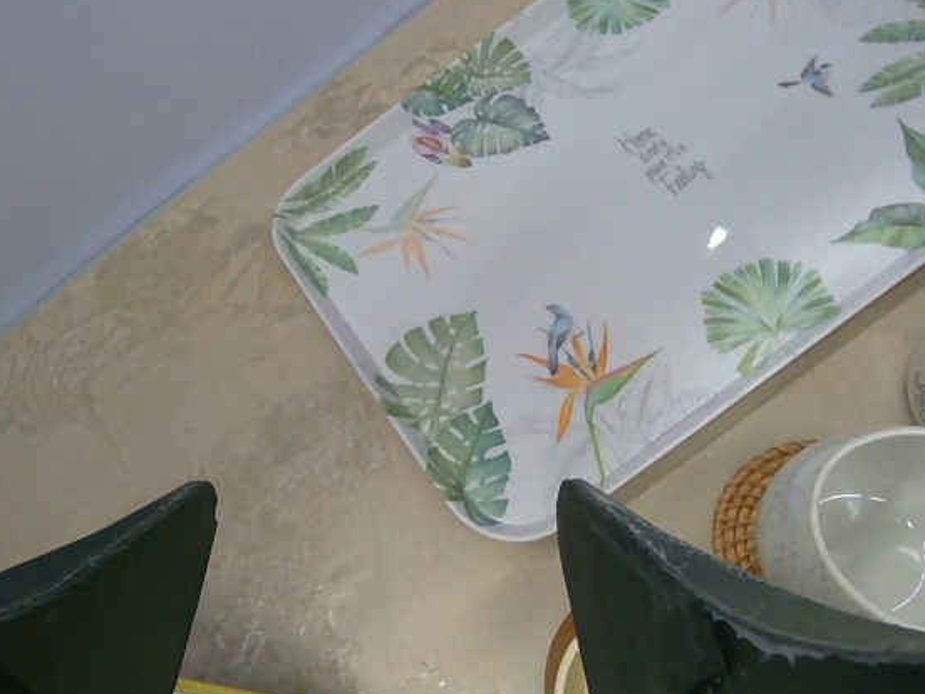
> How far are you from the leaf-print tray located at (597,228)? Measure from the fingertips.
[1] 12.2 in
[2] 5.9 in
[1]
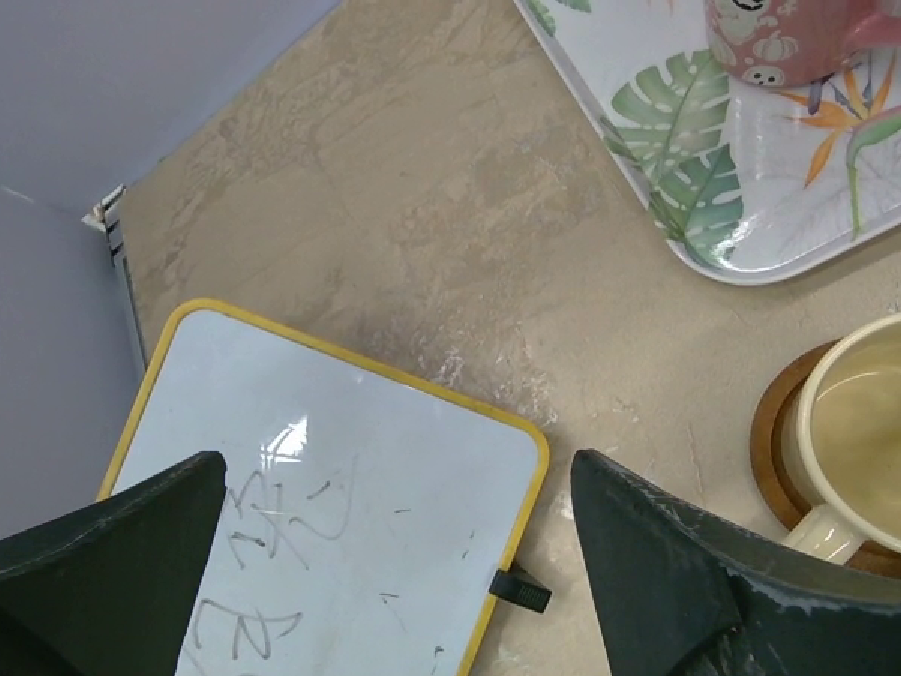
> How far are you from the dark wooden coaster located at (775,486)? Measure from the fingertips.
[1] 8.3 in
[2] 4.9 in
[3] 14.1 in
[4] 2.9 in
[1]
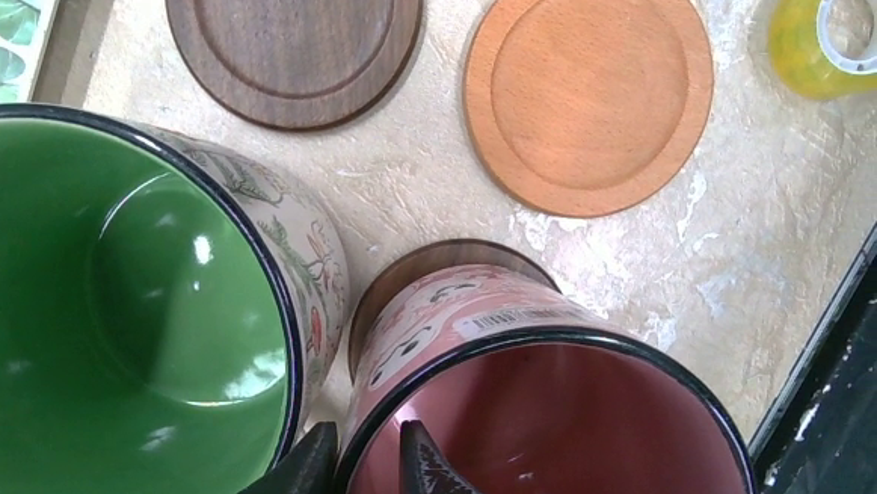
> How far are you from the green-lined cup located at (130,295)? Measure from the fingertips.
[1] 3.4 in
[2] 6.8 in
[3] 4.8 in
[3]
